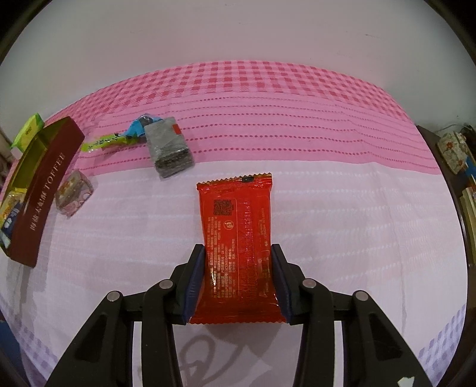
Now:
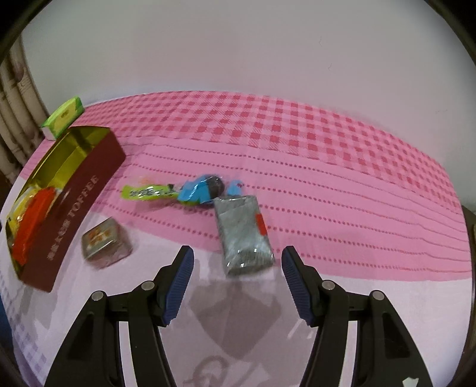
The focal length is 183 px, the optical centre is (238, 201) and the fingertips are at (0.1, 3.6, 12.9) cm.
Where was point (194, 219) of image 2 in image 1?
[136, 151]
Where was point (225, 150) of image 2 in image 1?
[157, 105]
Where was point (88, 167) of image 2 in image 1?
[56, 147]
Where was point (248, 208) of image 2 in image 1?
[167, 124]
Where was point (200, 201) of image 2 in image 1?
[136, 134]
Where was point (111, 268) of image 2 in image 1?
[80, 211]
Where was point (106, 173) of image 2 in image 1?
[71, 150]
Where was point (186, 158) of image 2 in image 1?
[128, 119]
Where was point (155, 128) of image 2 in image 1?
[104, 110]
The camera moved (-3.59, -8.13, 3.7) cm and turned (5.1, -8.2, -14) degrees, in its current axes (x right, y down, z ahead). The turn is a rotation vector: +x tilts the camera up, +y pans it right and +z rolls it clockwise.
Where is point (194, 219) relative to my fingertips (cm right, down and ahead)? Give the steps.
In image 1: (136, 151)
Lens distortion: too large to triangulate
Estimated depth ≈ 16.7 cm
Right of the camera = (x - centre x) × depth / focal length = (194 - 238) × 16.7 / 183 = -4.0 cm
Down from the camera = (y - centre y) × depth / focal length = (219 - 201) × 16.7 / 183 = 1.6 cm
Offset = (right, down, depth) - fingertips = (-4.0, 1.6, 16.7) - (0.1, 3.6, 12.9) = (-4.1, -2.0, 3.8) cm
If I closed now, would that point be between the fingertips? no
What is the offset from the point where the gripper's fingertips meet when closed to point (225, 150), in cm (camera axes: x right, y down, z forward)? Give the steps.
In image 1: (157, 105)
Lens distortion: too large to triangulate
Estimated depth ≈ 21.3 cm
Right of the camera = (x - centre x) × depth / focal length = (225 - 238) × 21.3 / 183 = -1.5 cm
Down from the camera = (y - centre y) × depth / focal length = (150 - 201) × 21.3 / 183 = -5.9 cm
Offset = (right, down, depth) - fingertips = (-1.5, -5.9, 21.3) - (0.1, 3.6, 12.9) = (-1.6, -9.5, 8.4) cm
If I closed now, would that point be between the fingertips? no
